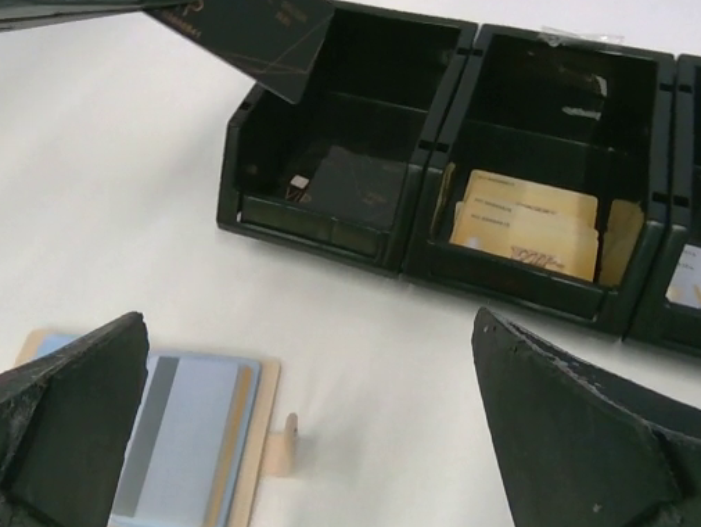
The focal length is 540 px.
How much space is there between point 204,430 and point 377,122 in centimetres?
26.0

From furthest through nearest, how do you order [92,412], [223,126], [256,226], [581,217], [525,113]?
[223,126] > [525,113] > [581,217] > [256,226] > [92,412]

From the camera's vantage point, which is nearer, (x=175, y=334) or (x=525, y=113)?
(x=175, y=334)

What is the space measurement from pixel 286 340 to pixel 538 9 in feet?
1.31

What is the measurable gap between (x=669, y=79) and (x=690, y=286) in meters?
0.12

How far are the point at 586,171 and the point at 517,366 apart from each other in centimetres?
31.3

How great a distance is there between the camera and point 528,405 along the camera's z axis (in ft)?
0.37

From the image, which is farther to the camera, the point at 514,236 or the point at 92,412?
the point at 514,236

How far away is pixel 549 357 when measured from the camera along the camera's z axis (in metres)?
0.11

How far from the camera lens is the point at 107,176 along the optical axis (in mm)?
403

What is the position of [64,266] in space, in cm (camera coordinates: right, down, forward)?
(-19.4, 0.2, 35.8)

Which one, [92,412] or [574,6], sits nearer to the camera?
[92,412]

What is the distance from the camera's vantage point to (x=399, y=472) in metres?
0.28

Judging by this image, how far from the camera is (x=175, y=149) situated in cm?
41.8

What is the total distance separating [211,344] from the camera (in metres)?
0.32

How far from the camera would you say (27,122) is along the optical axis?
443 millimetres

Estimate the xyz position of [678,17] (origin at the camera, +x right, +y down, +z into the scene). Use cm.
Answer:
(29.4, -22.1, 49.1)

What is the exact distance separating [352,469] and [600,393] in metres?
0.21

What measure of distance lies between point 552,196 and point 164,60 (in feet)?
1.16

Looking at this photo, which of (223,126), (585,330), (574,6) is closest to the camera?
(585,330)

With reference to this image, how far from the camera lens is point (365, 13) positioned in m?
0.38

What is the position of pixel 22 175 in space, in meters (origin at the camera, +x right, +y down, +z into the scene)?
(-0.255, -0.068, 0.407)

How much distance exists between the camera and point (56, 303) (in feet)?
1.12
